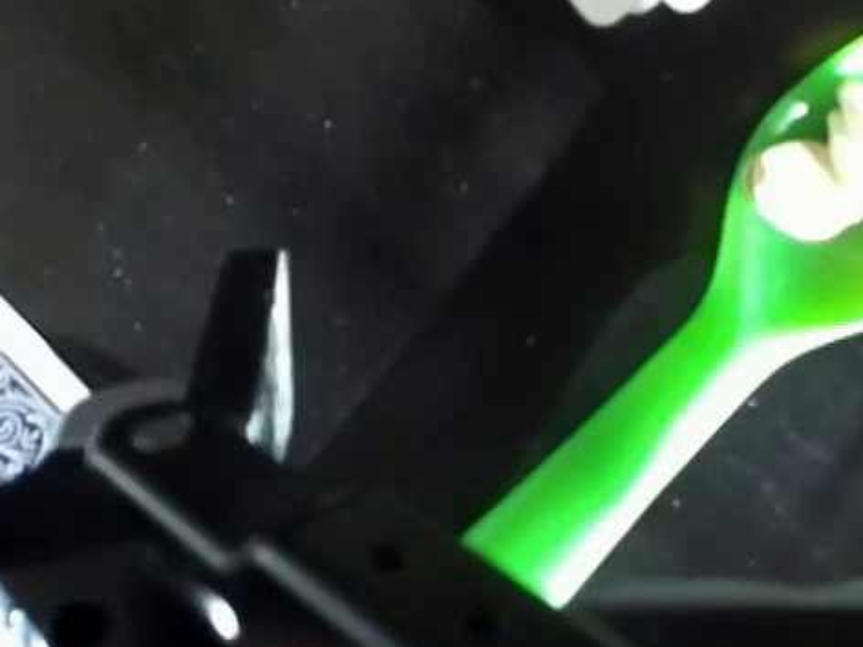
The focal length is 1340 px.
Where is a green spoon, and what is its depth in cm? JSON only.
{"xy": [798, 295], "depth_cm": 17.7}
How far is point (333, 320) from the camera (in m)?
0.186
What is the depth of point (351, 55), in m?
0.183
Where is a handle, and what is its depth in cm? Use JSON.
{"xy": [545, 536], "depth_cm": 17.9}
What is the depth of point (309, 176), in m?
0.185
